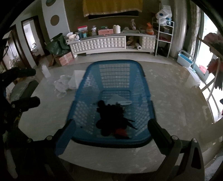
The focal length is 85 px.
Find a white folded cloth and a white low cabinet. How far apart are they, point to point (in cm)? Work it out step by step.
White folded cloth: pixel (119, 100), depth ≈ 34.2 cm
White low cabinet: pixel (108, 43), depth ≈ 137.4 cm
Offset in the image plane ≈ 99.4 cm
Depth offset = 137.4 - 34.2 = 103.2 cm
Straight-line distance = √(offset in the image plane² + depth offset²) = √(99.4² + 103.2²) = 143.3 cm
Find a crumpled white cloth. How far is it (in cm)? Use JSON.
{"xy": [61, 85], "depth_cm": 43.2}
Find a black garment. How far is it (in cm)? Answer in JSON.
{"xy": [111, 114], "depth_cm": 25.3}
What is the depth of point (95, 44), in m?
1.39
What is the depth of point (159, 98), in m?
0.34
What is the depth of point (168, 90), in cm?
35.8
